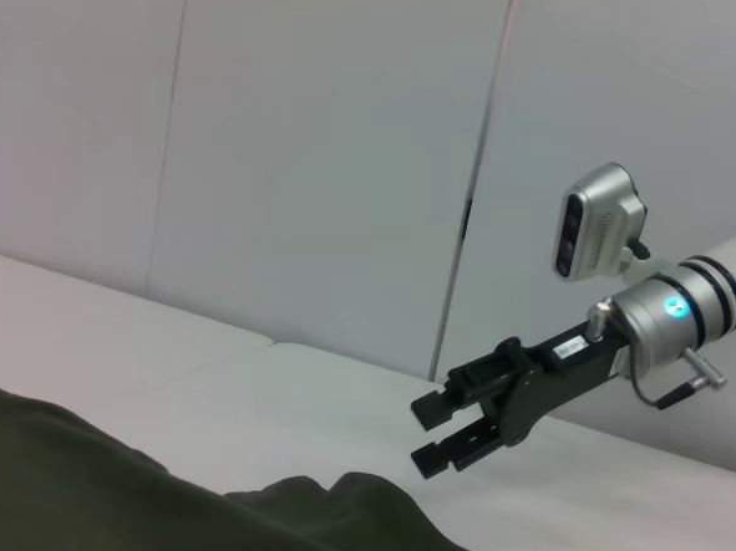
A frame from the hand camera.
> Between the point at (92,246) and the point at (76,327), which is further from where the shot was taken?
the point at (92,246)
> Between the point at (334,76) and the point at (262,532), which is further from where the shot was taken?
the point at (334,76)
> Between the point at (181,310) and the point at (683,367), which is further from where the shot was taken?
the point at (181,310)
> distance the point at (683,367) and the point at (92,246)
72.8 centimeters
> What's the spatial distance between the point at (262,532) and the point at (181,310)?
58.5 centimeters
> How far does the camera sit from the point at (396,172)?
84.3 centimeters
